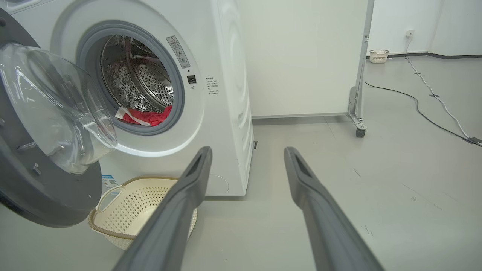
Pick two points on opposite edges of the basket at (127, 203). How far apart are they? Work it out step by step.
Physical span ≈ 23.1 cm
Edges: (104, 235), (147, 177)
Apparent span = √((147 - 104)² + (235 - 177)²) = 72 px
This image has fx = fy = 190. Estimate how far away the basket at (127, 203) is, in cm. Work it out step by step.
Distance from the camera = focal length × physical span / apparent span = 190 × 23.1 / 72 = 61.0 cm
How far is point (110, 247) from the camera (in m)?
0.59
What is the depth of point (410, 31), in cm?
208.2
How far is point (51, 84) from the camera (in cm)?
33.5
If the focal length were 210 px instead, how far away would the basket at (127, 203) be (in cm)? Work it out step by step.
Distance from the camera = focal length × physical span / apparent span = 210 × 23.1 / 72 = 67.4 cm
